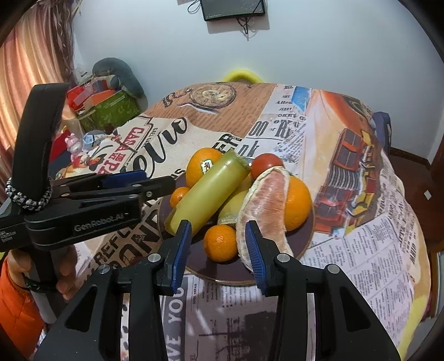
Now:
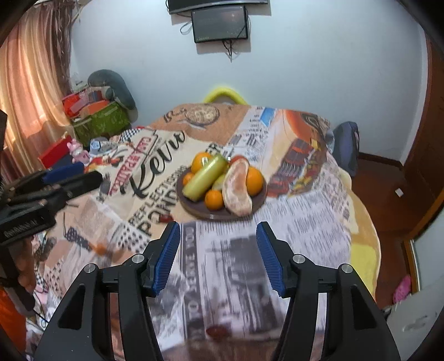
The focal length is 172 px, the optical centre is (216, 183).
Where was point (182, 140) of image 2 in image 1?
[183, 130]
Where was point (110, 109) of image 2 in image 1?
[116, 98]
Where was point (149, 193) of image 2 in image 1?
hidden
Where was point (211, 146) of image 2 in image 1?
[223, 138]
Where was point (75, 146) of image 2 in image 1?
[72, 141]
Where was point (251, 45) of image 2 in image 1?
[269, 22]
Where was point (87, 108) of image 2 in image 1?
[90, 99]
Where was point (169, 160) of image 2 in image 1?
[162, 159]
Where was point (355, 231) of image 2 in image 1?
[418, 277]
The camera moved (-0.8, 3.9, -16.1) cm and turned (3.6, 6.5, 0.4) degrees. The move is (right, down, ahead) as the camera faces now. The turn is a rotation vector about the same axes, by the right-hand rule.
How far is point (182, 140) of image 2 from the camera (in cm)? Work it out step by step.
Same point in image 1: (183, 130)
Lens distortion: small
Corrected for the turn = (183, 130) rotated by (-3.6, -6.5, -0.4) degrees = (163, 141)
Shift in x = 163 − 182 = -19 px
Pixels from centre = 163 − 216 = -53 px
Depth = (focal length × move right − pixels from centre × move ahead) / shift = (172 × (-0.8) − (-53) × (-16.1)) / (-19) = (-137.6 − 853.3) / (-19) = -990.9 / (-19) = 52.2 cm
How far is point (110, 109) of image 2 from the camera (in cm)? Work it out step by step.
Same point in image 1: (116, 98)
Lens distortion: too large to triangulate
Depth by eye ≈ 125.0 cm
